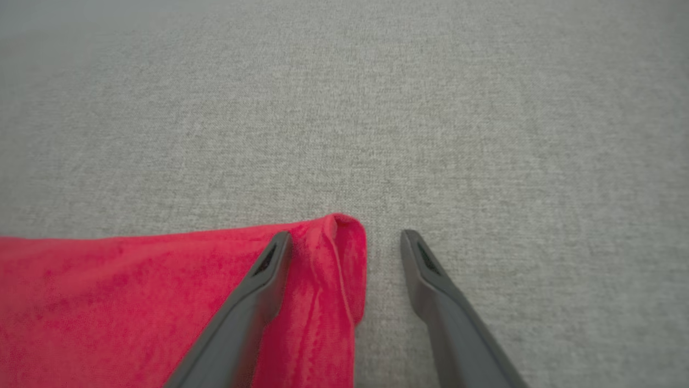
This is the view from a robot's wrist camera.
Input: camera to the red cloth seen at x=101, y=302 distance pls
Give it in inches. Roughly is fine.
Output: 4 inches
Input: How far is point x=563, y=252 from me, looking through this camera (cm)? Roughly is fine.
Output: 9 centimeters
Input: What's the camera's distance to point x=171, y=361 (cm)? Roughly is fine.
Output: 8 centimeters
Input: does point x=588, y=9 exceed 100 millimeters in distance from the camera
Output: yes
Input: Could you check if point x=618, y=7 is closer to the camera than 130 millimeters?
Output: no
